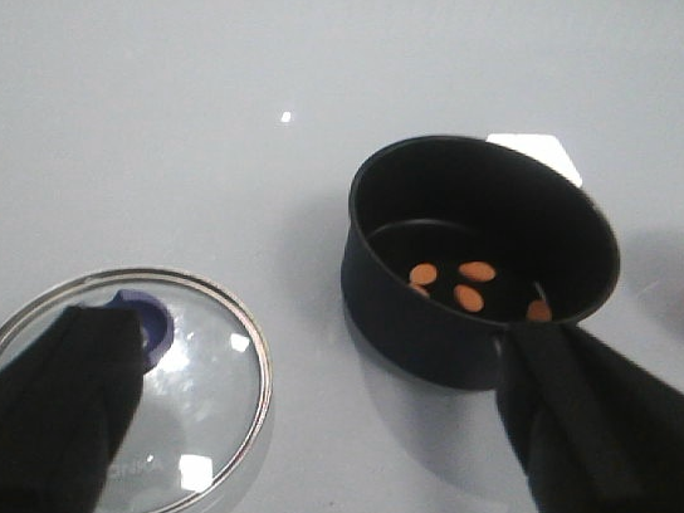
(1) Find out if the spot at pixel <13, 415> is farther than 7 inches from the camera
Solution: no
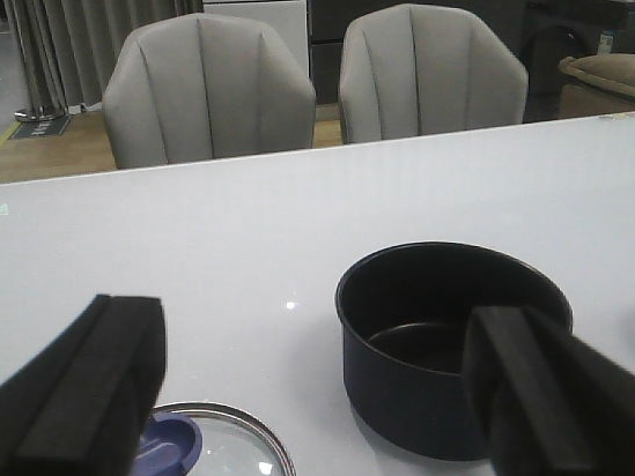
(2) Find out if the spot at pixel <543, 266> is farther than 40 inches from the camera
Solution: no
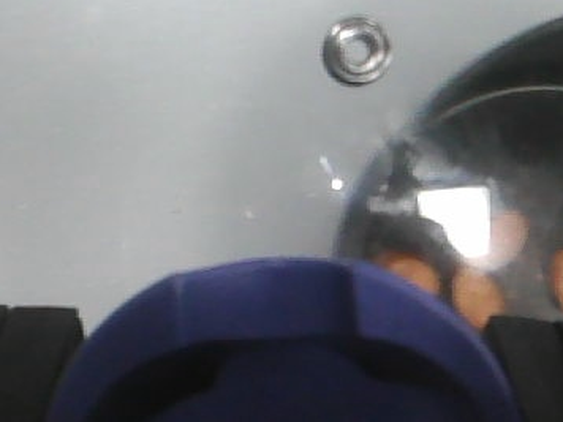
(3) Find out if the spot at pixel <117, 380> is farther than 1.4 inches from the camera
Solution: yes
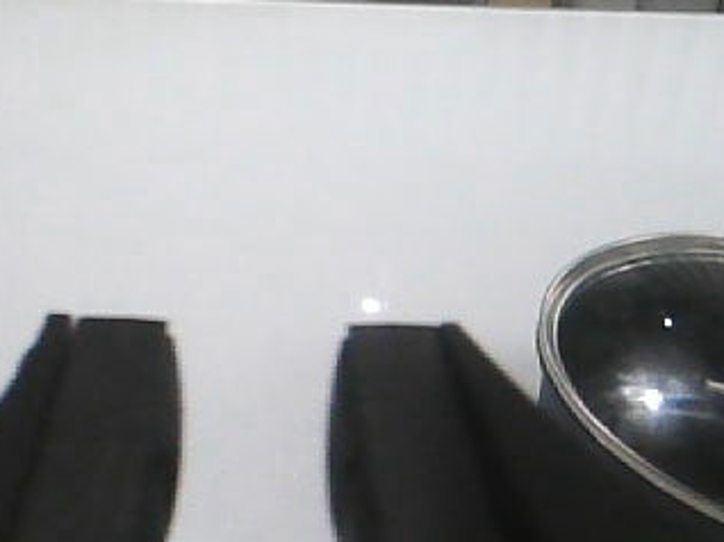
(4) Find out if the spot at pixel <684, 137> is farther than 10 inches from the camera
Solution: yes
